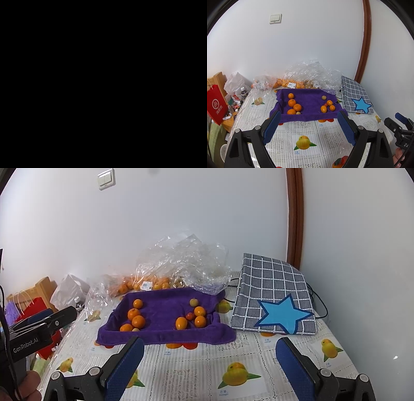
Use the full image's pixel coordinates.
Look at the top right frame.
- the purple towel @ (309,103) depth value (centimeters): 44.9
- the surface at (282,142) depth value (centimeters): 24.5
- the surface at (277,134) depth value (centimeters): 26.9
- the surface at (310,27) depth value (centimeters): 45.7
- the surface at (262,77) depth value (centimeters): 47.0
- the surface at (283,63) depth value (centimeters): 57.7
